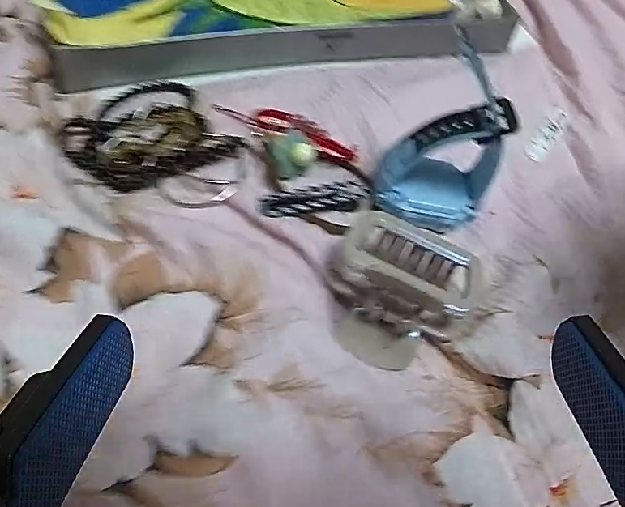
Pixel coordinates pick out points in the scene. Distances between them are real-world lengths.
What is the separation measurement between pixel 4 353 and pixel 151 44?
0.625 ft

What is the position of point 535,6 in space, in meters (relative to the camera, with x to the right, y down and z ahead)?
(0.214, -0.231, 0.399)

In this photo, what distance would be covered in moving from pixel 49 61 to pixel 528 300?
31.6 centimetres

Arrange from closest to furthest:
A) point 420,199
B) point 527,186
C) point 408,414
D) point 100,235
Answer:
1. point 408,414
2. point 100,235
3. point 420,199
4. point 527,186

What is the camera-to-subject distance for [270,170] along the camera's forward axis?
251 mm

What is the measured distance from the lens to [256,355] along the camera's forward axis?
191 millimetres

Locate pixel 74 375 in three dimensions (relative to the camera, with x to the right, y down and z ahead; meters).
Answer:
(-0.046, 0.025, 0.087)

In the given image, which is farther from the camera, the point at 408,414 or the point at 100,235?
the point at 100,235

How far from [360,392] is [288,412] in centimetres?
2.9

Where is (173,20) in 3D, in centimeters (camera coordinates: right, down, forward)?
(-10.5, -16.8, 32.8)

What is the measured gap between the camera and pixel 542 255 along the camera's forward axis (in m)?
0.24

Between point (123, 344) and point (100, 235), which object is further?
point (100, 235)

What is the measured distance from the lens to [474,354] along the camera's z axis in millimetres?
201

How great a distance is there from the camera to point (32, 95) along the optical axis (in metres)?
0.26

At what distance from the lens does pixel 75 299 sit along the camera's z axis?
0.20 m

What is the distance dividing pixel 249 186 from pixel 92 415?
6.53 inches

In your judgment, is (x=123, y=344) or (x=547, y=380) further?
(x=547, y=380)

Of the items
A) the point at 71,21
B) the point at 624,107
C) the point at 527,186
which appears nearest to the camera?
the point at 527,186

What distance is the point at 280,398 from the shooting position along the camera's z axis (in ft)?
0.59

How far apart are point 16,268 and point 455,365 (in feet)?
0.64

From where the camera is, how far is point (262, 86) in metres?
0.30

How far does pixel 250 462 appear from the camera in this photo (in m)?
0.17

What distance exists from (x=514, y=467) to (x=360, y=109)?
215mm
